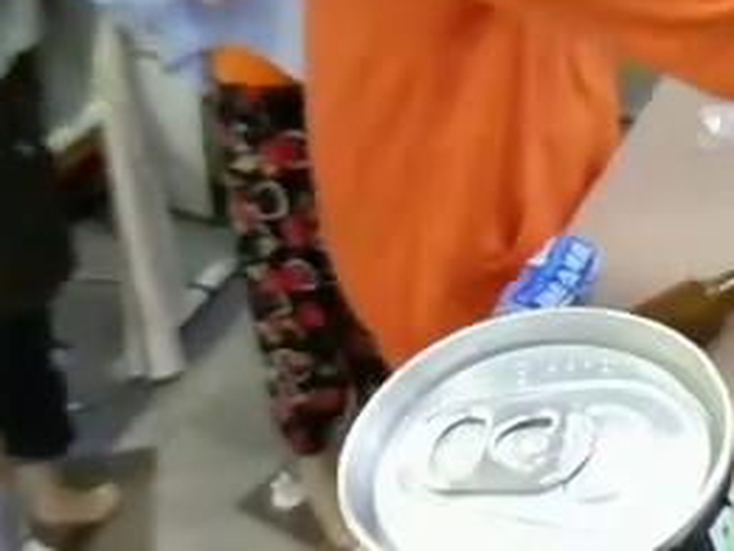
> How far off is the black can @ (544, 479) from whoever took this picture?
0.12 m
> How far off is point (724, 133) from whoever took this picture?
1.09 m
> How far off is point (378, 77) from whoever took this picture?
0.90 m
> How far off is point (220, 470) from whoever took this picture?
1.99 m
